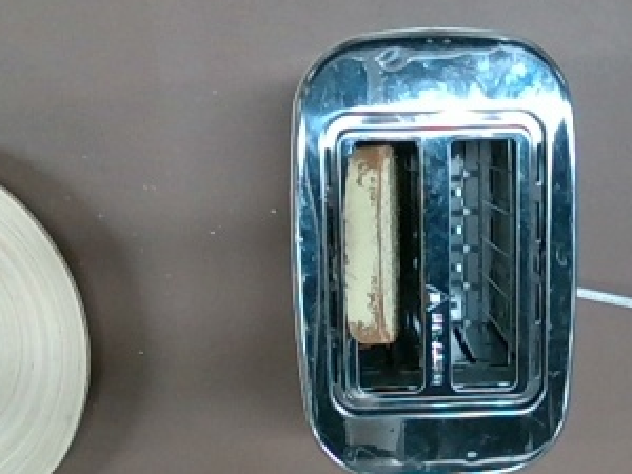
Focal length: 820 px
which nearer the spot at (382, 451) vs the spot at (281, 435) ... the spot at (382, 451)
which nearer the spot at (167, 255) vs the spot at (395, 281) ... the spot at (395, 281)
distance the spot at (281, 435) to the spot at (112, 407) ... 134 millimetres
